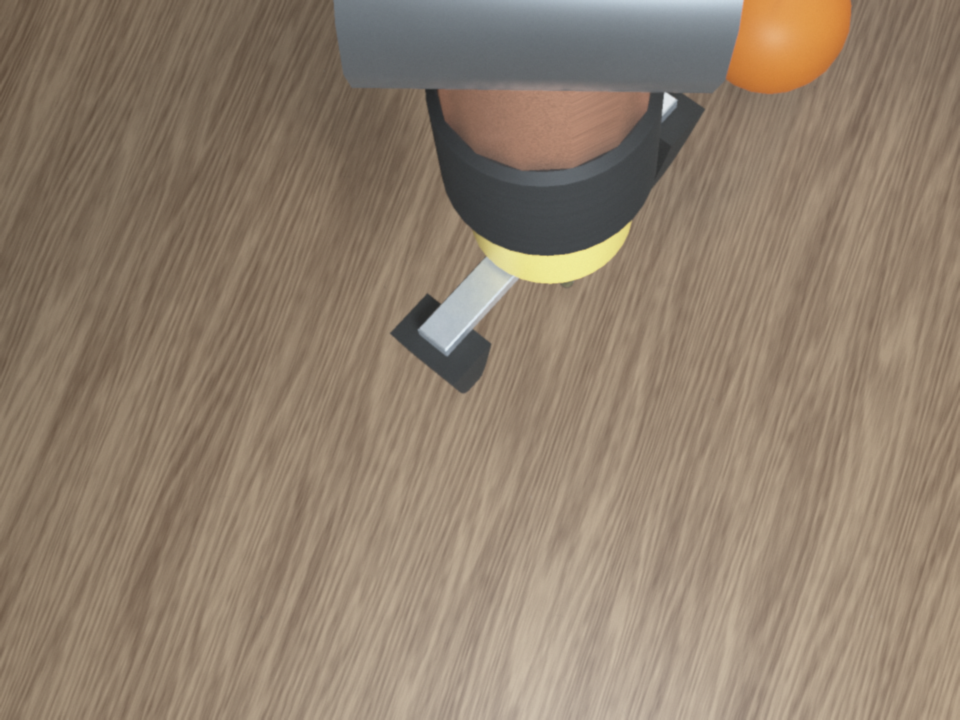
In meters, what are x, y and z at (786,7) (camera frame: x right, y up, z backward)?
(0.145, 0.167, -0.633)

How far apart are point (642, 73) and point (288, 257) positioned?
1.298 ft

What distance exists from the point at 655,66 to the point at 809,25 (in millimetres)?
357

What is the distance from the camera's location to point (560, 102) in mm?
344

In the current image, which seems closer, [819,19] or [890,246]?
[819,19]

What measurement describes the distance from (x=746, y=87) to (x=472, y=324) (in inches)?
11.01

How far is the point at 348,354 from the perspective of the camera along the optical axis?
0.67 m

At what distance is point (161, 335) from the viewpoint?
0.68 metres

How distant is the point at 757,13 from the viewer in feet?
2.08

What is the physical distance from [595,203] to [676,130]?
10.4 centimetres

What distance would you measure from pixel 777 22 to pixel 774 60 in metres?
0.02

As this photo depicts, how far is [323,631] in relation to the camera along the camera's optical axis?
650mm

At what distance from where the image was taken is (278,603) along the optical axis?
0.65 m

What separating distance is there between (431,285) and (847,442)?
22.3 cm

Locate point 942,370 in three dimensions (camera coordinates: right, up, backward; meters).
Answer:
(0.233, -0.005, -0.671)

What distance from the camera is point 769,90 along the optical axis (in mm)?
665

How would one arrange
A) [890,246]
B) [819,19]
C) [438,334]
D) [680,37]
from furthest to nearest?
1. [890,246]
2. [819,19]
3. [438,334]
4. [680,37]

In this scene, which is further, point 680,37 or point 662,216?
point 662,216

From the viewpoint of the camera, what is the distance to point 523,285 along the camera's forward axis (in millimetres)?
680

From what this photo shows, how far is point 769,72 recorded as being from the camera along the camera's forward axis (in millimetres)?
649

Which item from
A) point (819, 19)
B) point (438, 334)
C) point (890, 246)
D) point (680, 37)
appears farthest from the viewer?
point (890, 246)

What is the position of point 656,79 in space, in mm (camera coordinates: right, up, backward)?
(42, 66, -315)
